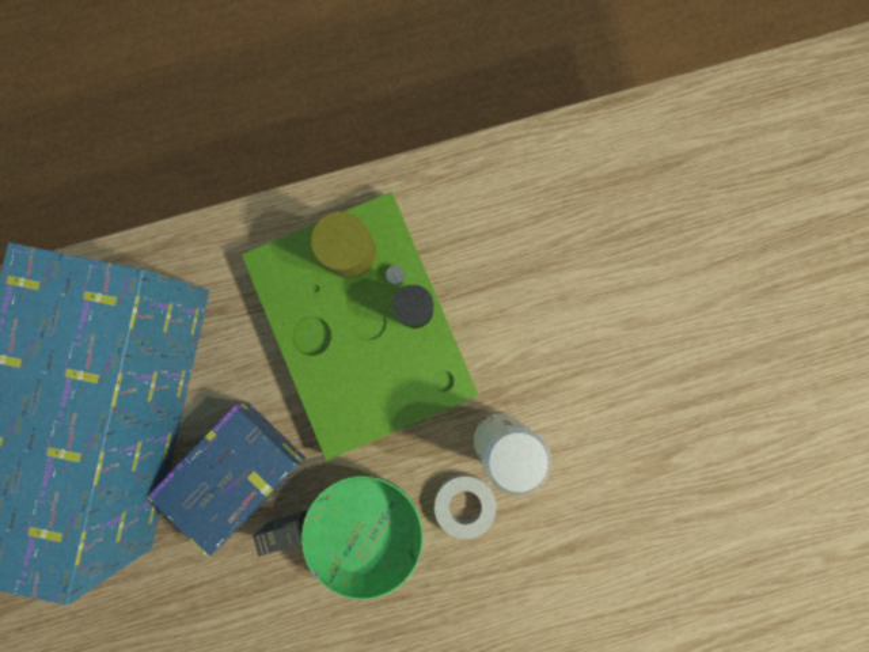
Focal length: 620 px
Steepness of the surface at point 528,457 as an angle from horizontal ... 0°
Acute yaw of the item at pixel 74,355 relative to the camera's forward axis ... 11°
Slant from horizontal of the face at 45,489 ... 0°
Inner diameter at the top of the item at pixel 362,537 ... 10.7 cm
